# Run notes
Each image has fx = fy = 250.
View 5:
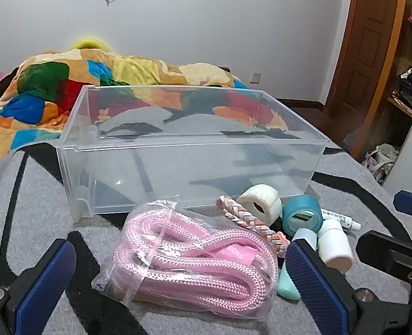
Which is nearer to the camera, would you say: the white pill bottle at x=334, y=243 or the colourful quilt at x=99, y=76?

white pill bottle

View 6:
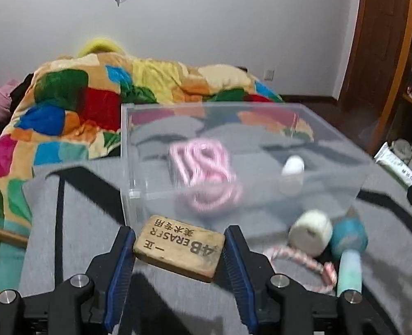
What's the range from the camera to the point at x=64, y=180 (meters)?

0.268

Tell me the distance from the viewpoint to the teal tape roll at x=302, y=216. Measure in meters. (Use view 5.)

0.209

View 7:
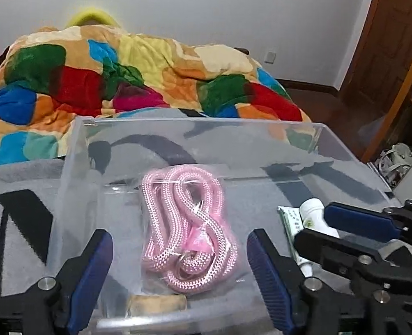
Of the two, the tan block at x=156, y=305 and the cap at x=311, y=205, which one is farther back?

cap

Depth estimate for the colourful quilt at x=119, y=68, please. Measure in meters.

0.624

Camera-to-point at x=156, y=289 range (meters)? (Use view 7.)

0.163

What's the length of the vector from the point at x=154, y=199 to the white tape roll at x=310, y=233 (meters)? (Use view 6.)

0.136

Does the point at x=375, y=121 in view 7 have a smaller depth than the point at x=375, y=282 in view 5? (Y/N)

N.

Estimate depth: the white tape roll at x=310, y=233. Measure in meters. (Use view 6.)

0.203

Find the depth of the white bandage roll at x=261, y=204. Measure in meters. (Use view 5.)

0.204

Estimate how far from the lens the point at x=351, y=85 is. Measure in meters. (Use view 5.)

1.931

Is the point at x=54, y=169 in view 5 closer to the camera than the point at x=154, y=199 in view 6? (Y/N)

N.

